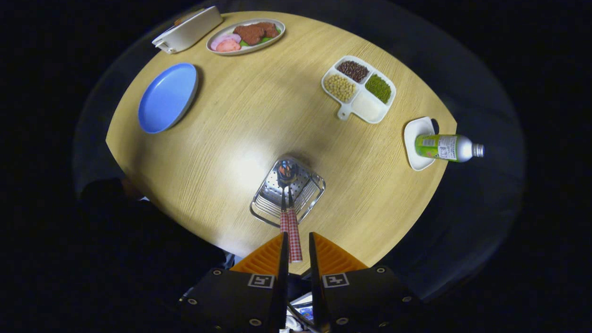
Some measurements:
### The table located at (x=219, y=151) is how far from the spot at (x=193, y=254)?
36.2 cm

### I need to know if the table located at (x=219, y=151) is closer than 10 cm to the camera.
No

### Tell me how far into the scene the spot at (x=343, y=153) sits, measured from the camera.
28.4 cm

